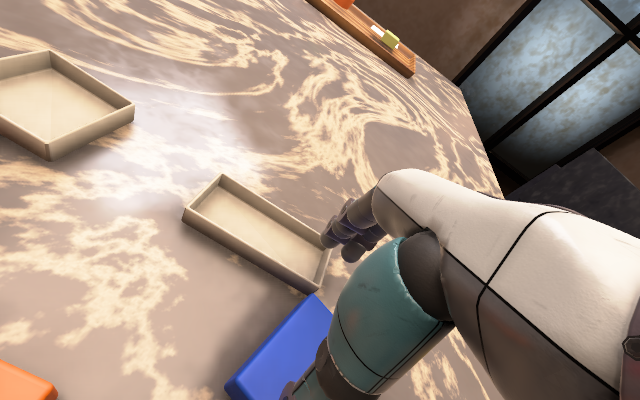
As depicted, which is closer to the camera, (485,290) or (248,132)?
(485,290)

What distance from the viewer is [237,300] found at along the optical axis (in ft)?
0.771

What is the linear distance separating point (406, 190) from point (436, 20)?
7.389 ft

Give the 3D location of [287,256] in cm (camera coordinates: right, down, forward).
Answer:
(-3.3, 5.7, 28.4)

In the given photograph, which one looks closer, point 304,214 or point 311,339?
point 311,339

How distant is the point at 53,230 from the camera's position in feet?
0.653

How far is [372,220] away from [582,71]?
7.659ft

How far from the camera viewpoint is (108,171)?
0.245m

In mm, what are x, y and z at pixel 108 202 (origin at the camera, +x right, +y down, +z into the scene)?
(-174, 2, 230)

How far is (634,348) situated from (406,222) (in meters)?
0.069

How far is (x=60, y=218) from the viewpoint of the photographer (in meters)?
0.206

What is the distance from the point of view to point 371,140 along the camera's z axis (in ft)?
1.828

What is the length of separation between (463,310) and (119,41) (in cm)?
46.6

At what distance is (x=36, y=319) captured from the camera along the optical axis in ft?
0.551

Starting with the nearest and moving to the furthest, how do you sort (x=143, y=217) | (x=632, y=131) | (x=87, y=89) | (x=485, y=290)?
1. (x=485, y=290)
2. (x=143, y=217)
3. (x=87, y=89)
4. (x=632, y=131)

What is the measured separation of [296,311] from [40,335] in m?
0.158

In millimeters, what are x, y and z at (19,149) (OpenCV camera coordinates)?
(-236, -40, 220)

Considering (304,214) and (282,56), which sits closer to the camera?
(304,214)

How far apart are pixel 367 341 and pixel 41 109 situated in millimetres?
326

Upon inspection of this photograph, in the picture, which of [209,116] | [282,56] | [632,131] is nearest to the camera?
[209,116]

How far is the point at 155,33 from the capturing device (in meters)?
0.404

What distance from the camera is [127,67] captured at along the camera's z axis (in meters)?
0.334

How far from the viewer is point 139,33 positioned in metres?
0.385
